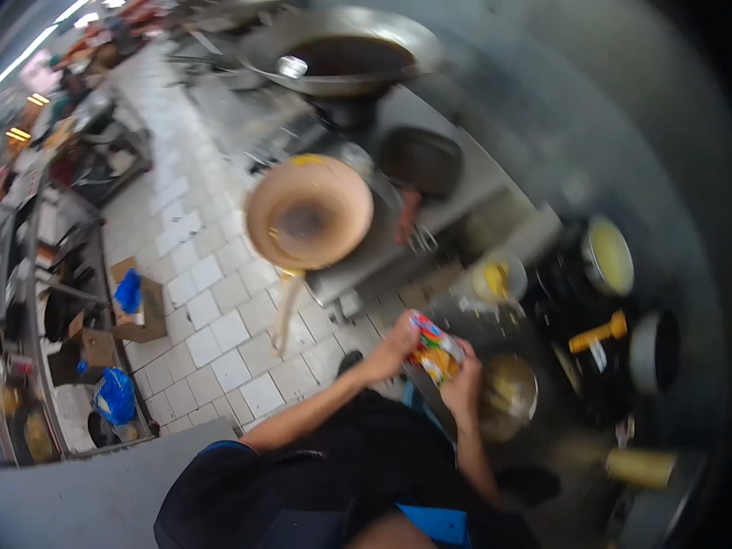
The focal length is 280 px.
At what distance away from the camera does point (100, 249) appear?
133.8cm

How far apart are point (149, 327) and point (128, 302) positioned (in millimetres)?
181

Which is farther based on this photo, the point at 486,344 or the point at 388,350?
the point at 486,344

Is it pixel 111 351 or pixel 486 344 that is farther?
pixel 111 351

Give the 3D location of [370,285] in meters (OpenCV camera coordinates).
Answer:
(0.021, 0.051, 1.372)

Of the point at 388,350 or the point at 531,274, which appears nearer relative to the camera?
the point at 388,350

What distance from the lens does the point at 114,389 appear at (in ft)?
3.03

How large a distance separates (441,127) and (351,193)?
1.529 ft

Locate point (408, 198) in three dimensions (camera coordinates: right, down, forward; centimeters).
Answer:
(10.9, -19.3, 69.4)

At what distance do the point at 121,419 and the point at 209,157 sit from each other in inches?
70.96

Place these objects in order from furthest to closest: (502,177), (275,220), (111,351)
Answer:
(111,351) > (502,177) > (275,220)

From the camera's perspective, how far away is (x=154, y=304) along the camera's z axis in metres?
1.18

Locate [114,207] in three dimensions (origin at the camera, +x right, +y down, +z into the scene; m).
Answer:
(-1.765, -0.504, 1.365)

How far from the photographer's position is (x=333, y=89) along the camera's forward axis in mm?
535

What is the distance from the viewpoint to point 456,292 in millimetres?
670

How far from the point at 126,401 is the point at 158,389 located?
0.791 ft

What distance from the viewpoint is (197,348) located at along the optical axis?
50.69 inches

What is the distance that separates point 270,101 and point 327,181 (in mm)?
479

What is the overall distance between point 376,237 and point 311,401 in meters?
0.42

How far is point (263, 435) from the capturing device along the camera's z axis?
0.37 metres

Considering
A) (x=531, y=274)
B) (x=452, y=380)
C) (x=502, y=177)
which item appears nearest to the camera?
(x=452, y=380)

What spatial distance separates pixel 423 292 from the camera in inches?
43.66

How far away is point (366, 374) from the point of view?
40.9 cm
